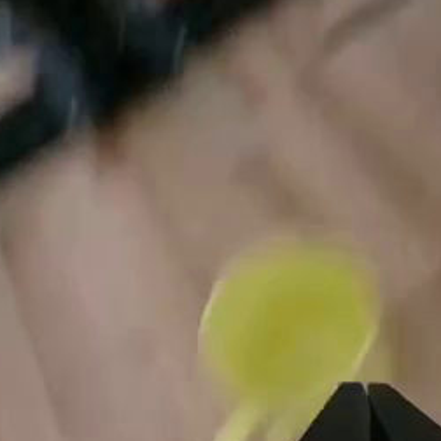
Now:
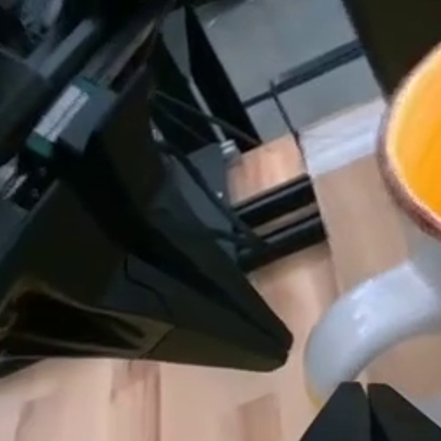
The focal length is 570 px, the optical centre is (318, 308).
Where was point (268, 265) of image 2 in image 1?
[209, 44]
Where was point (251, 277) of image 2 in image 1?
[196, 58]
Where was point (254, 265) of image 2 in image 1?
[196, 45]
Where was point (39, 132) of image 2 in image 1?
out of view
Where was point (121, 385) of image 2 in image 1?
[100, 179]
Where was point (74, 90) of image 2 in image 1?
out of view
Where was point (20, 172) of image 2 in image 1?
out of view
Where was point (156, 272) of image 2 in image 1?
out of view
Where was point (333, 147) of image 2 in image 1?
out of view
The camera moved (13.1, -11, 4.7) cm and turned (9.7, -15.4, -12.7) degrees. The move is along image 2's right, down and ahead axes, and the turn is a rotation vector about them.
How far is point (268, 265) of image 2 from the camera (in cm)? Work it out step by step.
In image 1: (209, 44)
Lens distortion: small
Corrected for the turn = (209, 44) rotated by (-9.7, 15.4, 12.7) degrees = (411, 154)
Disparity in x = 411 - 268 = 143 px
Pixels from centre = 411 - 318 = 93 px
Depth = (focal length * move right - pixels from centre * move ahead) / disparity = (570 * 13.1 - 93 * 4.7) / 143 = (7467 - 437.1) / 143 = 7029.9 / 143 = 49.2 cm
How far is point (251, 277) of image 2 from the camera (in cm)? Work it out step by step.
In image 1: (196, 58)
Lens distortion: small
Corrected for the turn = (196, 58) rotated by (-9.7, 15.4, 12.7) degrees = (396, 165)
Disparity in x = 396 - 251 = 145 px
Pixels from centre = 396 - 318 = 78 px
Depth = (focal length * move right - pixels from centre * move ahead) / disparity = (570 * 13.1 - 78 * 4.7) / 145 = (7467 - 366.6) / 145 = 7100.4 / 145 = 49.0 cm
